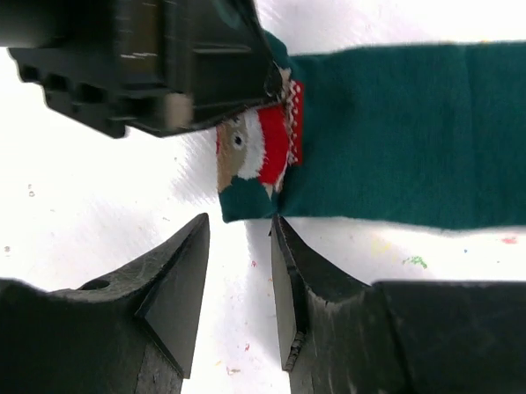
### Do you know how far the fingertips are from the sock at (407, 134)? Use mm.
~86mm

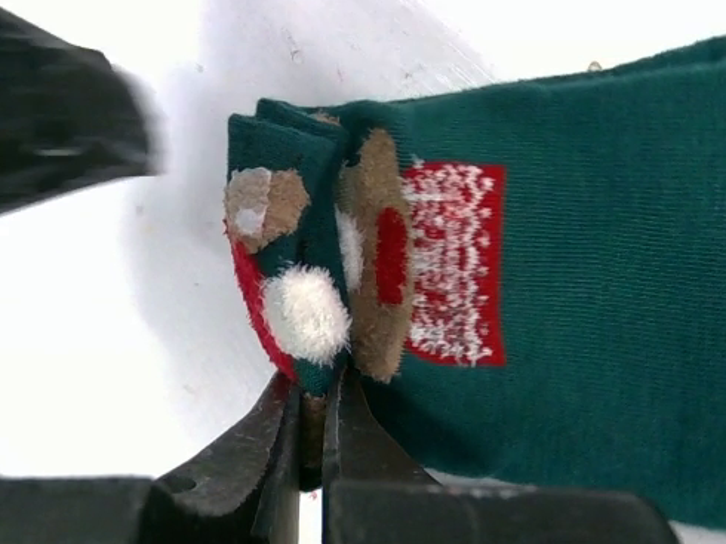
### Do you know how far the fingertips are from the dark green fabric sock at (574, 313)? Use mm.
~66mm

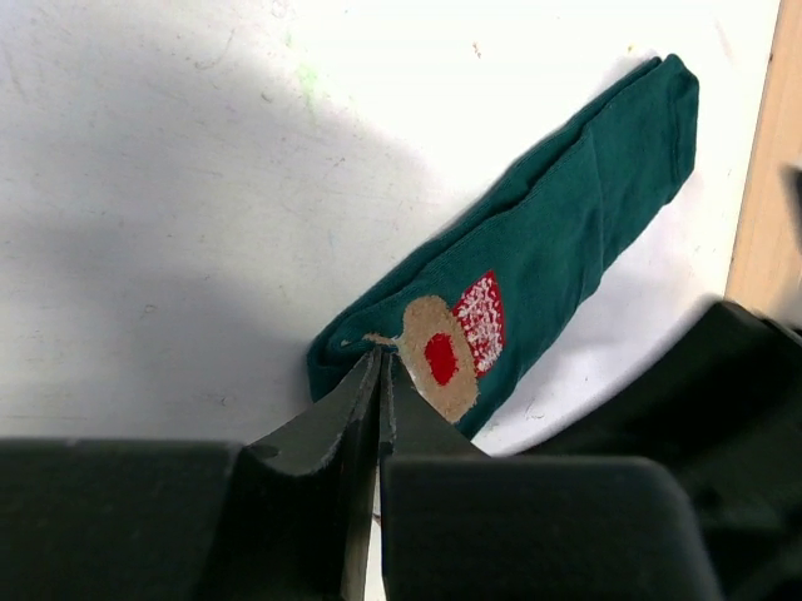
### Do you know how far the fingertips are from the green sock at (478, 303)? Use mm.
~50mm

